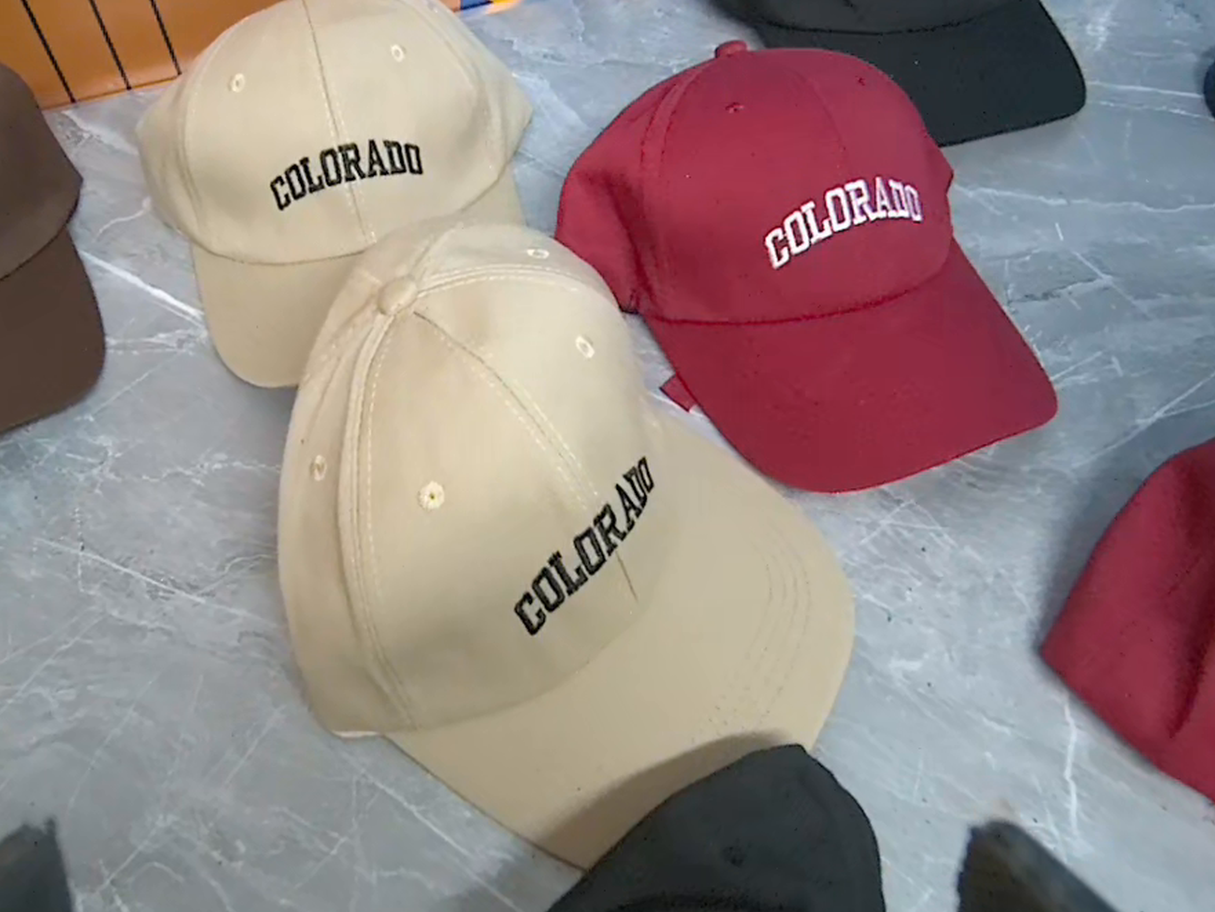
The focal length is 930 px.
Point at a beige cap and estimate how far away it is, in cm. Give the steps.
Location: (339, 129)
Opposite edges: (195, 253), (483, 47)
Size in pixels = √((483 − 195)² + (253 − 47)²) = 354 px
Real size ≈ 18.8 cm
Distance from the camera = focal length × real size / size in pixels = 930 × 18.8 / 354 = 49.4 cm
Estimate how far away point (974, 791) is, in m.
0.34
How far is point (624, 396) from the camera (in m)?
0.36
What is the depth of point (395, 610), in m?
0.32
